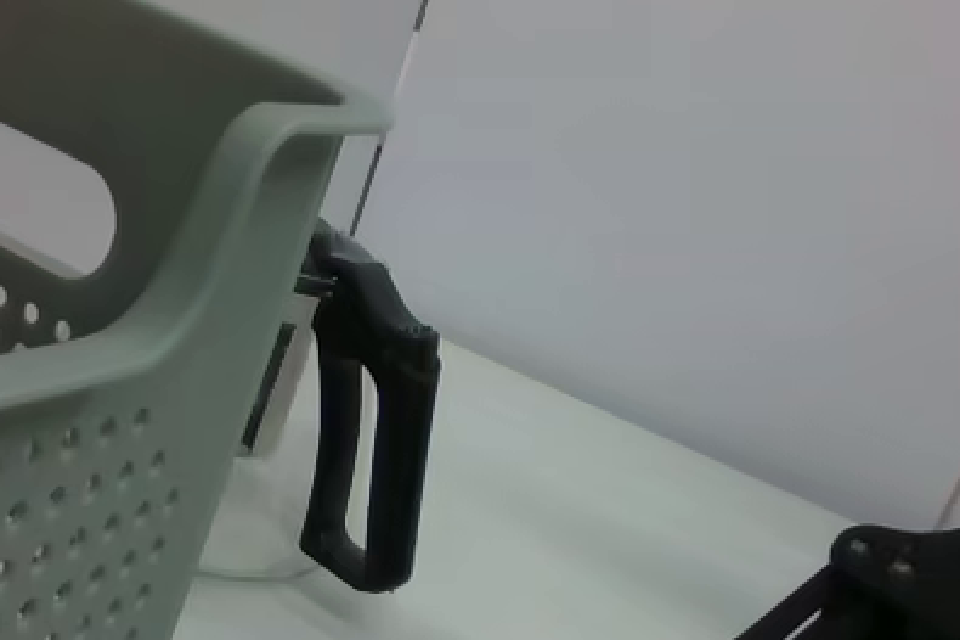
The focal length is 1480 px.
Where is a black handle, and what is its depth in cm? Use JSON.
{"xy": [365, 329], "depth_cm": 47.5}
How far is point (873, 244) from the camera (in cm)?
82.2
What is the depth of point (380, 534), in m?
0.495
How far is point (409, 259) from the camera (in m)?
0.921
